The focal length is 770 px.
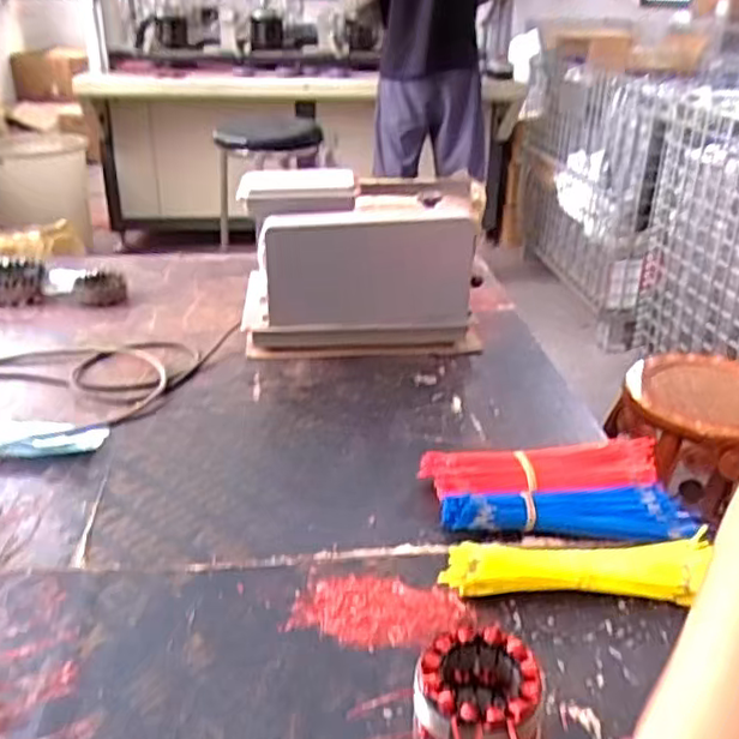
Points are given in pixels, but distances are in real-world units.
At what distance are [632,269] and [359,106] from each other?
106.9 cm

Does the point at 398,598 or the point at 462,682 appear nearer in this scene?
the point at 462,682

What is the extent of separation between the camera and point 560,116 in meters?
2.535

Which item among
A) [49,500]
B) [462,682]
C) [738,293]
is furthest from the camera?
[738,293]

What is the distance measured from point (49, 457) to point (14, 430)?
0.079 m

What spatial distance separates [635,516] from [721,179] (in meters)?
1.100

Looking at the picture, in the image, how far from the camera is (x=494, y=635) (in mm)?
564

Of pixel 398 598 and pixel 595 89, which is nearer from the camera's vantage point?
pixel 398 598

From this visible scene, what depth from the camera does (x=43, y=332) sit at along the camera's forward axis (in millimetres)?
1174

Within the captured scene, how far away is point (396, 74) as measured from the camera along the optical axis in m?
2.350

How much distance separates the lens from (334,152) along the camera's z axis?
103.77 inches

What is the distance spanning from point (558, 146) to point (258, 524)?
219.1 centimetres

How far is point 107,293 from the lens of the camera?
4.165 ft

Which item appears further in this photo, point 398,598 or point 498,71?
point 498,71

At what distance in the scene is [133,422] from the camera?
37.51 inches

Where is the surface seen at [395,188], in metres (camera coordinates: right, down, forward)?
(0.054, -0.377, 1.609)

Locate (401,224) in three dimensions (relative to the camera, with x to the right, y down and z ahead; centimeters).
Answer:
(4.4, -20.0, 106.5)

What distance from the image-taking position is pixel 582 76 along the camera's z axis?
2.572m

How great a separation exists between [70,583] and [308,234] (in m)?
0.570

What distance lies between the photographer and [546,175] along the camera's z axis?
2789 millimetres

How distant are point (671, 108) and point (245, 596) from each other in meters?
2.288

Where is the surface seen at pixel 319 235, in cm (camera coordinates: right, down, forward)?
(-7.1, -19.0, 109.2)

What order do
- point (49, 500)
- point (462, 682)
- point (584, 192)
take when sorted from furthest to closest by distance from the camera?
point (584, 192) > point (49, 500) > point (462, 682)
